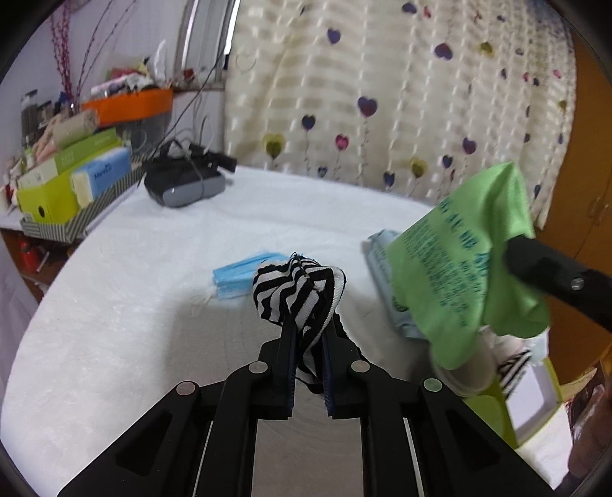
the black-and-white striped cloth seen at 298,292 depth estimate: 110 millimeters
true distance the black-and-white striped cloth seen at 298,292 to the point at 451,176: 848 millimeters
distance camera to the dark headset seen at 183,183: 321 millimeters
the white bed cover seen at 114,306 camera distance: 184 millimeters
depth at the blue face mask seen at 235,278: 213 millimeters
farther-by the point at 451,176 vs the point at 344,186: 187 millimeters
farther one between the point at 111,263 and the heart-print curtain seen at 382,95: the heart-print curtain seen at 382,95
